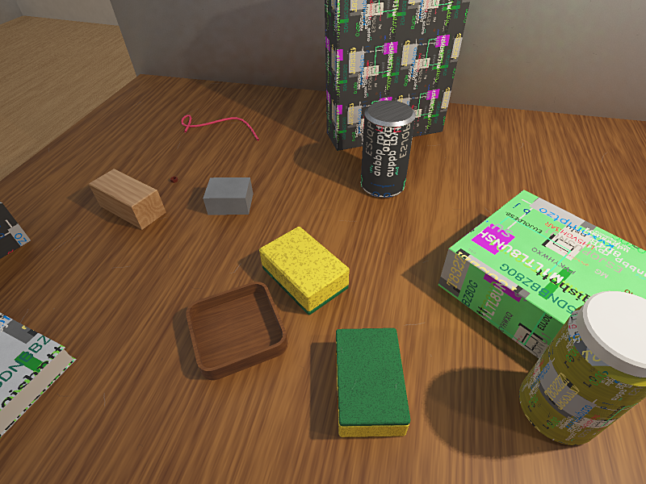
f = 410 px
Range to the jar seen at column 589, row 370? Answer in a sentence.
From the viewpoint of this photo, the jar seen at column 589, row 370 is 283 mm away.
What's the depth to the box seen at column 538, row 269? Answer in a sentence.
The scene depth at the box seen at column 538, row 269 is 411 mm.
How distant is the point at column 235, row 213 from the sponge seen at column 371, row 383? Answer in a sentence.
The straight-line distance between the sponge seen at column 371, row 383 and the point at column 235, row 213 is 316 mm.
